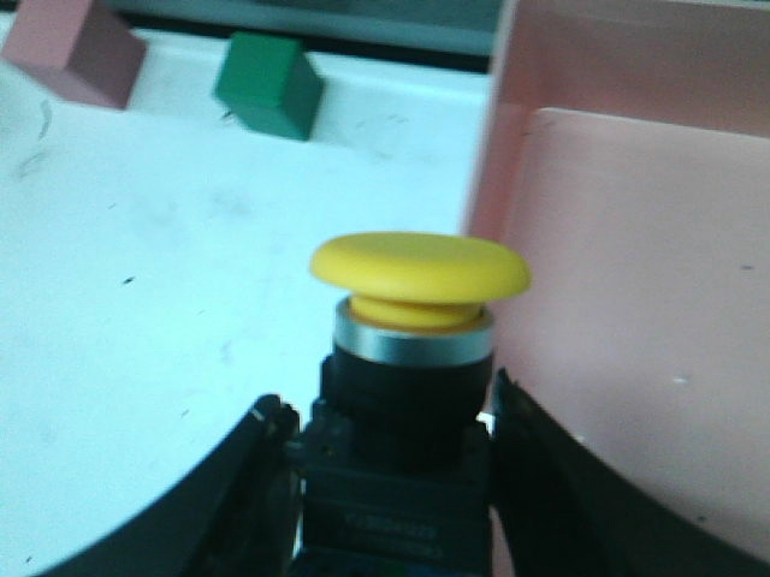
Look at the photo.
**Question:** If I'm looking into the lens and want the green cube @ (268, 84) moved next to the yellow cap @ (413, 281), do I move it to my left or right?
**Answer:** left

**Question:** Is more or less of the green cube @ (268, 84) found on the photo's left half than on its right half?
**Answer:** more

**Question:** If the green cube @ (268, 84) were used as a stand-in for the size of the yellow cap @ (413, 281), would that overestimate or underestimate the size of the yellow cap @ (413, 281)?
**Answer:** overestimate

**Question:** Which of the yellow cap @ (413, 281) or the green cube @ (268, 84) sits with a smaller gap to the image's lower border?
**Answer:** the yellow cap

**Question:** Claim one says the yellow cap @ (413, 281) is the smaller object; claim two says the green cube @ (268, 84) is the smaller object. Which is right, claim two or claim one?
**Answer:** claim one

